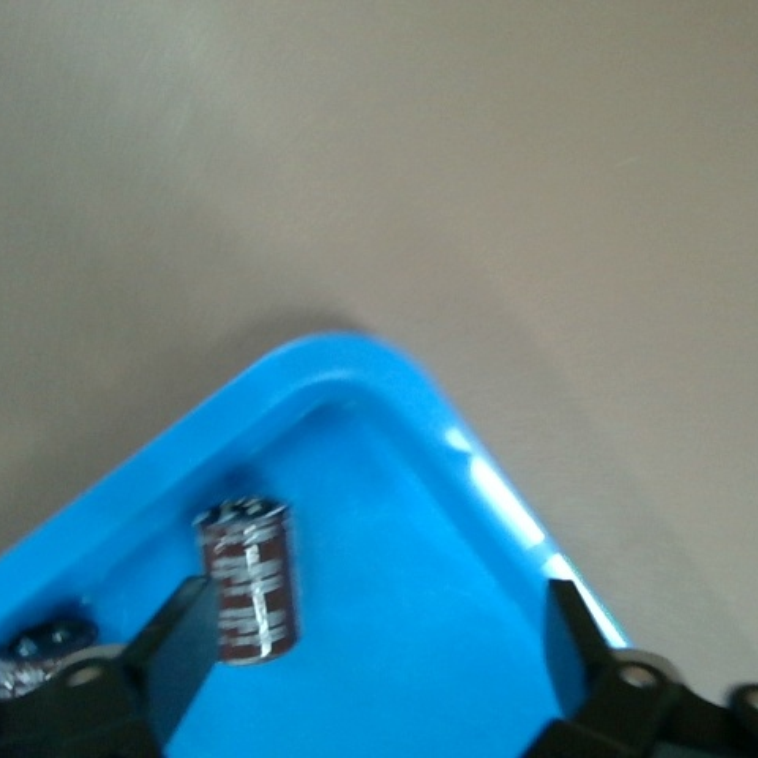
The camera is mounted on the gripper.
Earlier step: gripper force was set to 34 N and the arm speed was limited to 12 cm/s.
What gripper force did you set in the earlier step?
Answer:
The gripper force was set to 34 N.
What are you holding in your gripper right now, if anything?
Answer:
Nothing, the jaws are open.
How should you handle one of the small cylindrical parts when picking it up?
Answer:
Grip it gently around its sides so you don't dent the casing or slip off its rounded surface.
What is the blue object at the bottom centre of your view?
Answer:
A blue plastic tray.
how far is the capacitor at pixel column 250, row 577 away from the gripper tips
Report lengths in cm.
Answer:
Around 4.3 centimeters, I'd say.
